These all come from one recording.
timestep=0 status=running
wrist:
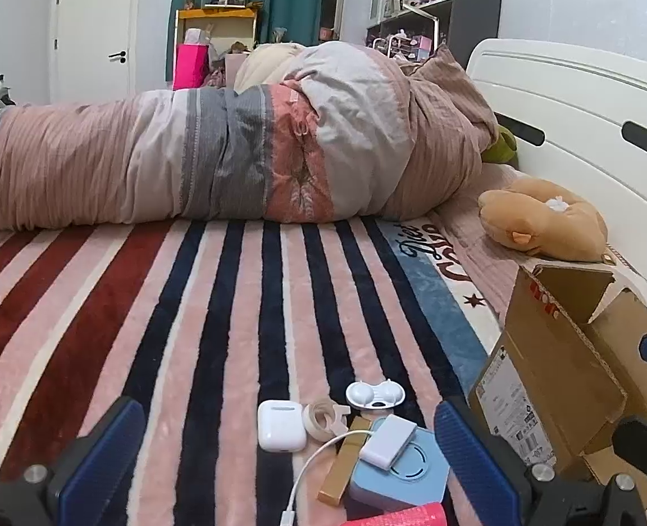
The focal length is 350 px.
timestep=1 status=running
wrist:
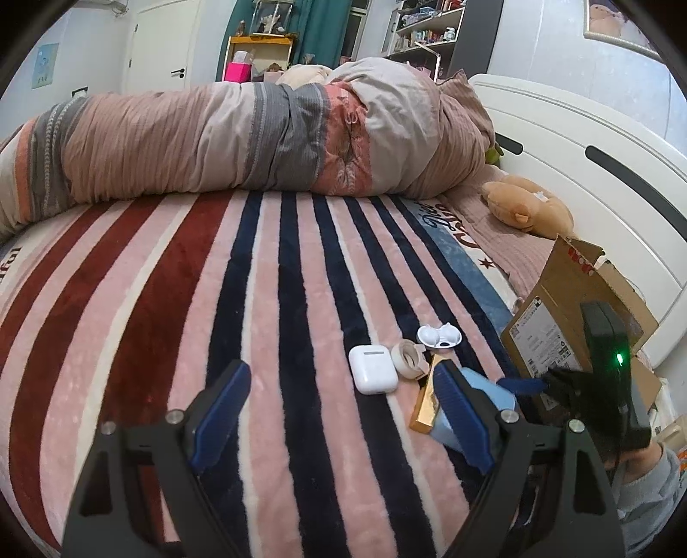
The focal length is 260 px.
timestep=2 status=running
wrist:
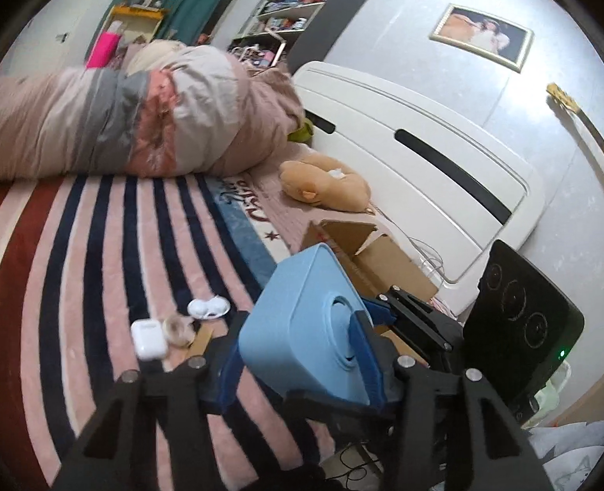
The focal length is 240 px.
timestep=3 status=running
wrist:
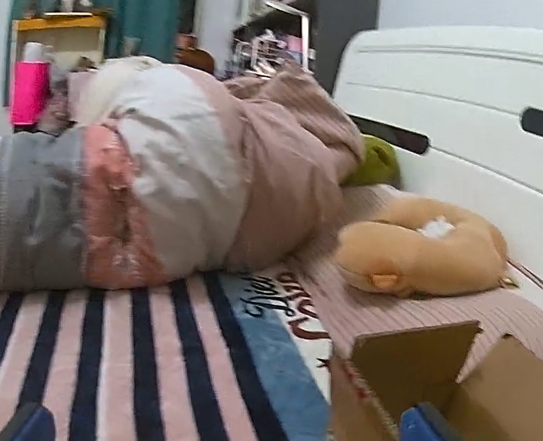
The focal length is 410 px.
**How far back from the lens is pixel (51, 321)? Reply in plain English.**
Seen from the camera, pixel (51, 321) lies at a depth of 520 mm.

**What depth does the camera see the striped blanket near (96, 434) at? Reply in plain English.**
Seen from the camera, the striped blanket near (96, 434) lies at a depth of 344 mm.

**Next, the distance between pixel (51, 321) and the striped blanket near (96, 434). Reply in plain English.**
As the crow flies, pixel (51, 321) to the striped blanket near (96, 434) is 240 mm.

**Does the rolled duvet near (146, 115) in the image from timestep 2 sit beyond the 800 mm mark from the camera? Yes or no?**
no

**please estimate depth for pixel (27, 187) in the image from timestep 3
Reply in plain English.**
The camera sees pixel (27, 187) in the image from timestep 3 at a depth of 527 mm.

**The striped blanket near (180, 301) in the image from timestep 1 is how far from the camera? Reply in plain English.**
From the lens, the striped blanket near (180, 301) in the image from timestep 1 is about 260 mm away.

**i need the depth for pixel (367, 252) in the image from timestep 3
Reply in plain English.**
Pixel (367, 252) in the image from timestep 3 lies at roughly 567 mm from the camera.

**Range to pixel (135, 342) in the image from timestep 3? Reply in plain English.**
Looking through the camera, pixel (135, 342) in the image from timestep 3 is about 509 mm away.

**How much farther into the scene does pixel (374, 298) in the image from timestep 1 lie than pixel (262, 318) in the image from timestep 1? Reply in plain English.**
Pixel (374, 298) in the image from timestep 1 is farther from the camera than pixel (262, 318) in the image from timestep 1 by 63 mm.

